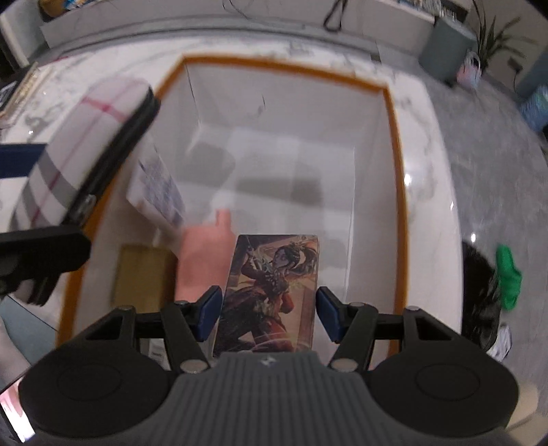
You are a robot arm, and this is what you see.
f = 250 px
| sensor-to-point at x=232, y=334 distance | 12.3 centimetres |
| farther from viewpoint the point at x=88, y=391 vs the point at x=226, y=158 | The point at x=226, y=158 |
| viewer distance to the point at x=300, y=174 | 28.1 centimetres |
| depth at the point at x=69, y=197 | 8.8 centimetres |
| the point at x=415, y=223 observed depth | 27.1 centimetres |
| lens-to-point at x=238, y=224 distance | 25.8 centimetres |
